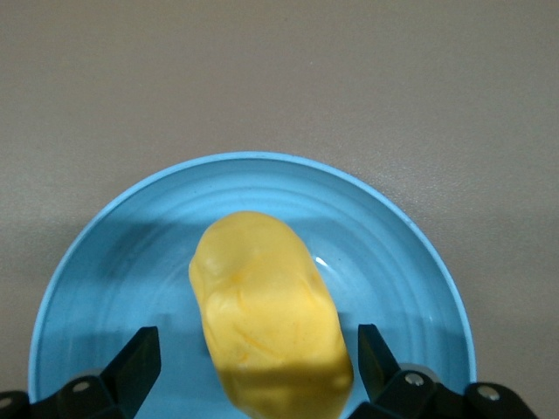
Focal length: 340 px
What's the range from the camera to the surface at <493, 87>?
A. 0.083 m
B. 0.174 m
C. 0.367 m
B.
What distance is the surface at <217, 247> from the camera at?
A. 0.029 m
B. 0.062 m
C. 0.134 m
C.
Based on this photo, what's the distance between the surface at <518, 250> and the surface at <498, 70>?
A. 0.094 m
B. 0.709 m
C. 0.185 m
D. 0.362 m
A.
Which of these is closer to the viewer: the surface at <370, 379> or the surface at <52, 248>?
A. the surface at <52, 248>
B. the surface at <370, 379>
B.
